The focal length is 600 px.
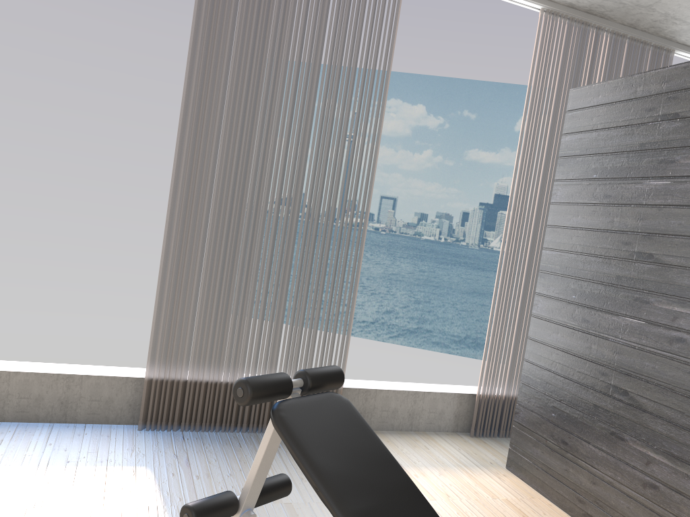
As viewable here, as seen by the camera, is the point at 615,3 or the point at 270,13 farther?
the point at 615,3

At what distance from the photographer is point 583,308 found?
297 cm

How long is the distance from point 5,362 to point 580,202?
3089 mm

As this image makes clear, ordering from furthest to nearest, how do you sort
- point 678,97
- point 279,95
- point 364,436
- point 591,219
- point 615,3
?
point 615,3 → point 279,95 → point 591,219 → point 678,97 → point 364,436

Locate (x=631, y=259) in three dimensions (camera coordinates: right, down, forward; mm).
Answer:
(1308, 5, 2726)

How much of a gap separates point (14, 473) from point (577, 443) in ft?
8.33

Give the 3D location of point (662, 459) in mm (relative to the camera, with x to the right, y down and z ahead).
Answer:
(1301, 825, 2452)

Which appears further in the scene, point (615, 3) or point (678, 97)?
point (615, 3)

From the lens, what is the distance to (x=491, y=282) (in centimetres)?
3184

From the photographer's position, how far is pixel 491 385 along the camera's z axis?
3.86 m

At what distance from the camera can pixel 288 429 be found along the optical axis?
1680 millimetres

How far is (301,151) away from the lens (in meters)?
3.28

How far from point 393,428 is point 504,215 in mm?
29221

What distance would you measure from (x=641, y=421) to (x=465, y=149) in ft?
99.9

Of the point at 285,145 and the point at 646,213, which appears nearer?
the point at 646,213

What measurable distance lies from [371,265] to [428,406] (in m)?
29.2

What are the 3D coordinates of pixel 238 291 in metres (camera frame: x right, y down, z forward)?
(-0.58, 0.18, 3.24)

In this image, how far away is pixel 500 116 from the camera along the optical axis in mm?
31503

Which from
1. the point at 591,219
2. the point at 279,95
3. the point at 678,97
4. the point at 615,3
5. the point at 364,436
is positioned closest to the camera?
the point at 364,436

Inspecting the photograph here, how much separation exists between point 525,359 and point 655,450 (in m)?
0.93

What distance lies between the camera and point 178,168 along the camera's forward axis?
10.1 feet

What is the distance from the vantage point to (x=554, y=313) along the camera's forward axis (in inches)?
124

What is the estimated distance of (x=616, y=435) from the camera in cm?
268
